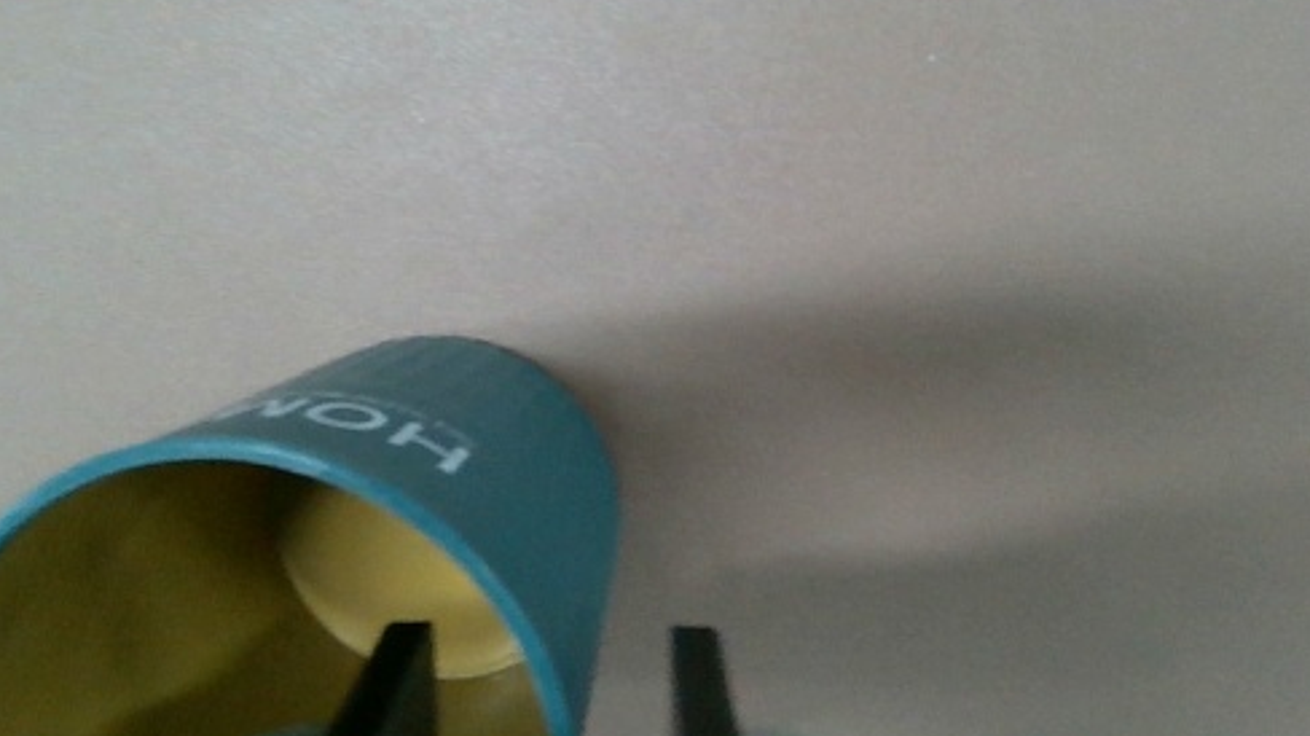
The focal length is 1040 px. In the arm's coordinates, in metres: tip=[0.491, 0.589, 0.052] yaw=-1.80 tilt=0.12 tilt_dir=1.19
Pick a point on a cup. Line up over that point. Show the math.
Cup: at (183, 600)
Spot straight below the gripper: (601, 567)
Gap right in the picture ≈ -0.070 m
Gap up in the picture ≈ 0.006 m, ignoring height (the point only appears below the landing spot because of the viewpoint)
Picture right, in the arm's axes = (cos(yaw), sin(yaw)) = (cos(-1.80), sin(-1.80)) = (-0.227, -0.974)
Picture up, in the arm's axes = (-sin(yaw), cos(yaw)) = (0.974, -0.227)
Move = gap right * picture right + gap up * picture up = -0.070 * (-0.227, -0.974) + 0.006 * (0.974, -0.227) = (0.022, 0.067) m
Goal = tip + move = (0.491, 0.589) + (0.022, 0.067) = (0.513, 0.656) m
Distance to move = sqrt(0.022^2 + 0.067^2) = 0.071 m
Lined up before moving (within 0.02 m)? 0.071 >= 0.02, so no
